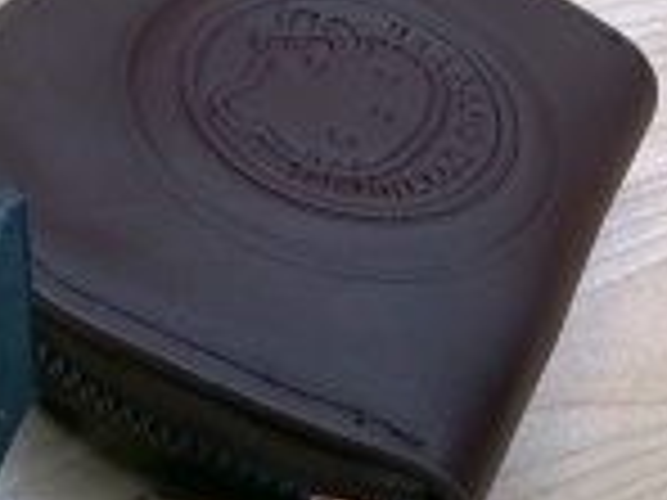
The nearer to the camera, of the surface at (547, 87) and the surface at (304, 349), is the surface at (304, 349).
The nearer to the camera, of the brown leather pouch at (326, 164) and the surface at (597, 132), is the brown leather pouch at (326, 164).
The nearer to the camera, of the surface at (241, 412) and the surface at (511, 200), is the surface at (241, 412).
